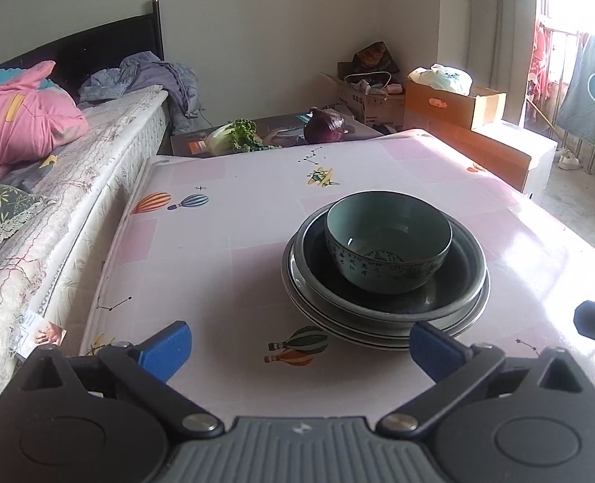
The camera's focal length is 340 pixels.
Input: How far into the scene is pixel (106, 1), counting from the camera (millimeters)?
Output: About 1294 millimeters.
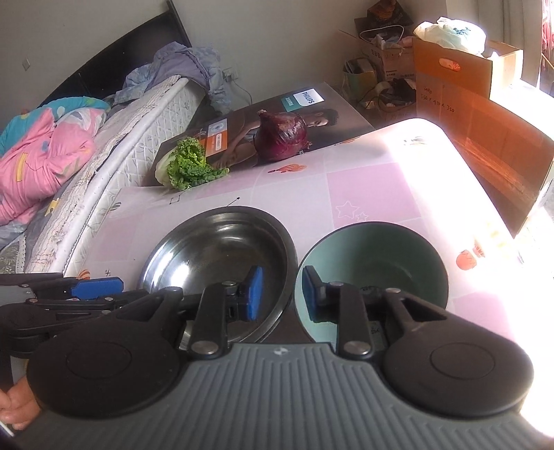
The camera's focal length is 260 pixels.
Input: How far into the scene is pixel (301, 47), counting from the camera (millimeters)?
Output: About 1366 millimeters.
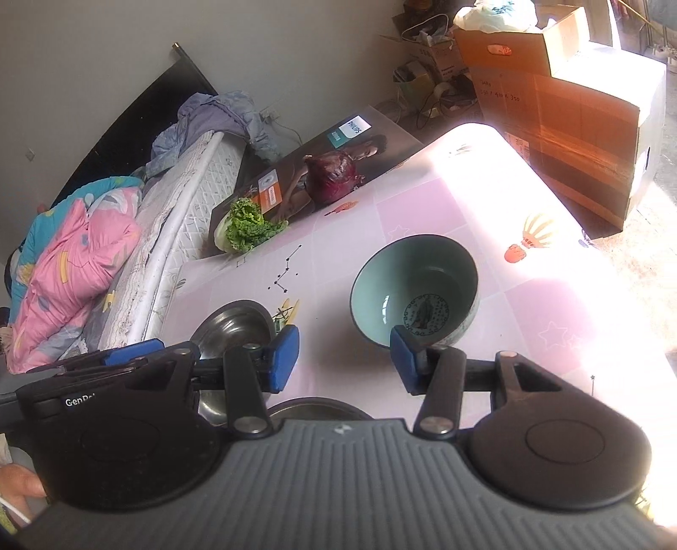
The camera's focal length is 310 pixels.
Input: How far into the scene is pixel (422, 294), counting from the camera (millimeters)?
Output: About 297 millimeters.
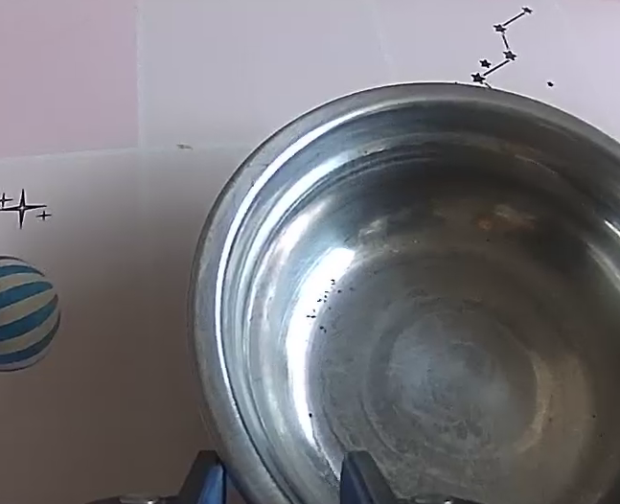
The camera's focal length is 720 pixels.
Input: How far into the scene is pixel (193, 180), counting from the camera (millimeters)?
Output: About 247 millimeters.
